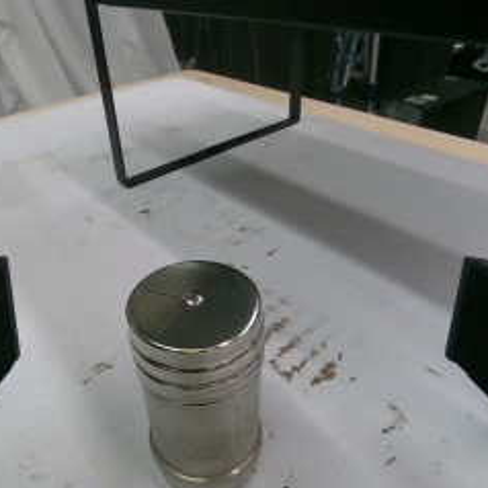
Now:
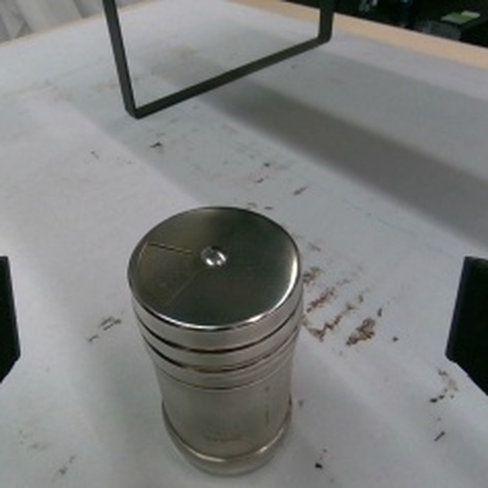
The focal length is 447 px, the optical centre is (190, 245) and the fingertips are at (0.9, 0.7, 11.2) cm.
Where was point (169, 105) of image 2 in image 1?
[156, 176]
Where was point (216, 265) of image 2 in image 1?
[195, 304]
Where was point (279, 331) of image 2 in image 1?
[245, 355]
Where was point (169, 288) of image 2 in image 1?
[158, 321]
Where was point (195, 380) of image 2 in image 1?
[178, 398]
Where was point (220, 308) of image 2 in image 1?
[198, 335]
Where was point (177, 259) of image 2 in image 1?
[164, 300]
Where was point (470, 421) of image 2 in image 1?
[416, 447]
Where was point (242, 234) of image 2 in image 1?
[216, 281]
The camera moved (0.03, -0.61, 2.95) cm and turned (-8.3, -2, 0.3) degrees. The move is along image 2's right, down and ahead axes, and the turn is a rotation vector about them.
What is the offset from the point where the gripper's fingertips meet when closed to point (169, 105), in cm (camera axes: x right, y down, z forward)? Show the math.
In image 1: (156, 176)
Lens distortion: small
Without the rotation = (156, 176) rotated by (8.3, 2, -0.3) degrees = (170, 108)
Parallax in y = 108 - 105 = 3 px, too small to triangulate
Estimated depth ≈ 34.0 cm
Right of the camera = (x - centre x) · depth / focal length = (169 - 190) · 34.0 / 447 = -1.6 cm
Down from the camera = (y - centre y) · depth / focal length = (105 - 245) · 34.0 / 447 = -10.6 cm
Offset = (right, down, depth) - fingertips = (-1.6, -10.6, 34.0) - (0.9, 0.7, 11.2) = (-2.5, -11.3, 22.8) cm
Between the fingers? no
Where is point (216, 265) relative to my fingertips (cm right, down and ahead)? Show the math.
In image 1: (195, 304)
Lens distortion: small
Without the rotation = (195, 304) rotated by (8.3, 2, -0.3) degrees = (211, 239)
Parallax in y = 239 - 265 = -26 px
Pixels from centre = 239 - 245 = -6 px
Depth = (focal length · move down - pixels from centre · move ahead) / parallax = (447 · (-0.61) - (-6) · 2.95) / (-26) = (-272.67 - (-17.7)) / (-26) = -254.97 / (-26) = 9.8 cm
Right of the camera = (x - centre x) · depth / focal length = (216 - 190) · 9.8 / 447 = 0.6 cm
Down from the camera = (y - centre y) · depth / focal length = (265 - 245) · 9.8 / 447 = 0.4 cm
Offset = (right, down, depth) - fingertips = (0.6, 0.4, 9.8) - (0.9, 0.7, 11.2) = (-0.3, -0.3, -1.4) cm
Between the fingers? yes
